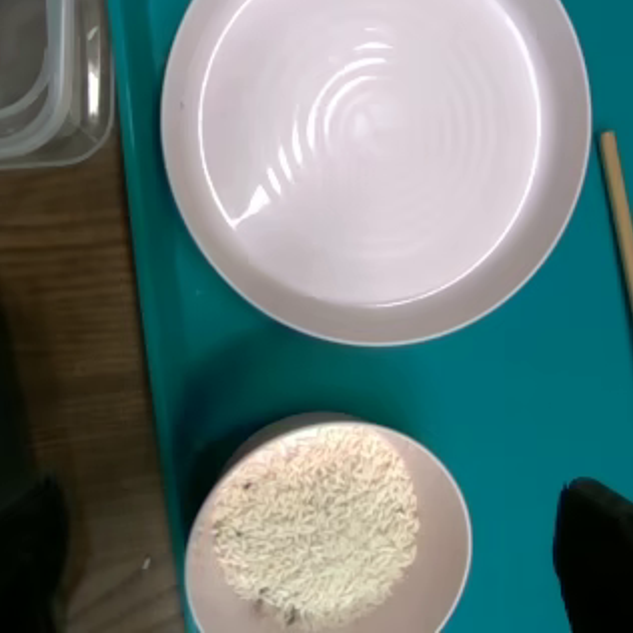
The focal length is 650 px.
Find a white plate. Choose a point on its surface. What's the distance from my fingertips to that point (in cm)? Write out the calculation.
Where the fingertips would meet: at (308, 504), depth ≈ 9.5 cm
White plate: at (377, 93), depth ≈ 28.5 cm
Forward = object depth - fingertip depth = 28.5 - 9.5 = 19.0 cm
Right of the fingertips ≈ 2.8 cm
Down from the fingertips ≈ -11.3 cm
Distance = √(forward² + right² + down²) = √(19.0² + 2.8² + (-11.3)²) = 22.3 cm
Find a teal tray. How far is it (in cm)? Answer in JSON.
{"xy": [515, 393], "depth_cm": 32.5}
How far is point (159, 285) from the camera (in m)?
0.276
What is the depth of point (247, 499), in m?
0.290
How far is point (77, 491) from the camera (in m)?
0.291
